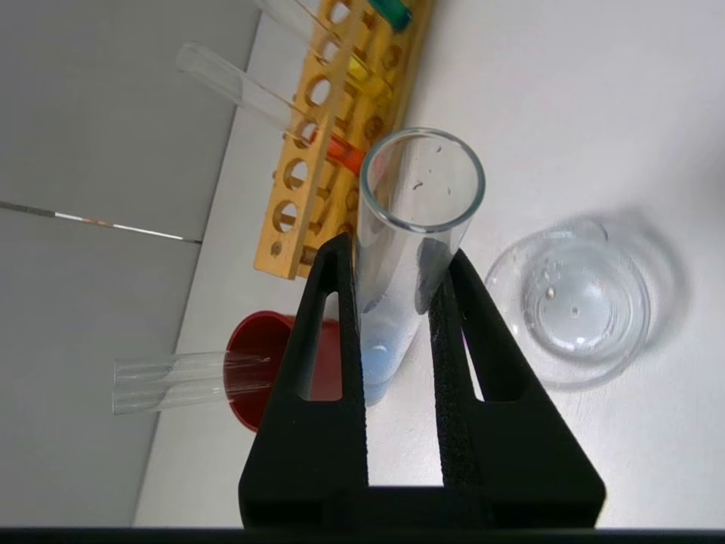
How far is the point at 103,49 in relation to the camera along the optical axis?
15.83 inches

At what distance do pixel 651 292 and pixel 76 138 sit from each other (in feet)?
1.456

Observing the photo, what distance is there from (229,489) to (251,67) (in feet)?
1.406

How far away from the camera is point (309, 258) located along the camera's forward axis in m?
0.355

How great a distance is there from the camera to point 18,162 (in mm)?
375

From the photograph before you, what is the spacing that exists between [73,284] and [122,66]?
200mm

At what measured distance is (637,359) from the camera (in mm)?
283

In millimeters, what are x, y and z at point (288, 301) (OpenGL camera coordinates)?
(-68, -26, -445)

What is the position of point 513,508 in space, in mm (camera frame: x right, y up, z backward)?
(20, -32, -66)

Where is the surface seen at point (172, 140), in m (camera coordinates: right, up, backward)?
(-0.187, 0.129, -0.471)

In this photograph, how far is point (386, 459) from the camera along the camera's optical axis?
0.370 meters

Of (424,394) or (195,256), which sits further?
(195,256)

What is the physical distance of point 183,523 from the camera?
1.627 feet

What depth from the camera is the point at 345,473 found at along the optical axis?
70 mm

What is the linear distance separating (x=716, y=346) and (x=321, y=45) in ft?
0.983

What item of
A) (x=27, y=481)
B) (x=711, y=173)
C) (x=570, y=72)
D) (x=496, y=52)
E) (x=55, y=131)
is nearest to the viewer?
(x=711, y=173)

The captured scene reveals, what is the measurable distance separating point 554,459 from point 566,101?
305 mm

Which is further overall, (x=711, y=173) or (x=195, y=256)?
(x=195, y=256)

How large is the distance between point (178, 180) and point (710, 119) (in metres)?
0.436

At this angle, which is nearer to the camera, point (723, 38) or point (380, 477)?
point (723, 38)

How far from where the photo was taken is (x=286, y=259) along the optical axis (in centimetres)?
33.0

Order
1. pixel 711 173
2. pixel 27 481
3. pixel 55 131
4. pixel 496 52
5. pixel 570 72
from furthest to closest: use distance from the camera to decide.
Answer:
pixel 27 481 → pixel 55 131 → pixel 496 52 → pixel 570 72 → pixel 711 173

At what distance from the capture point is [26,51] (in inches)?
14.23
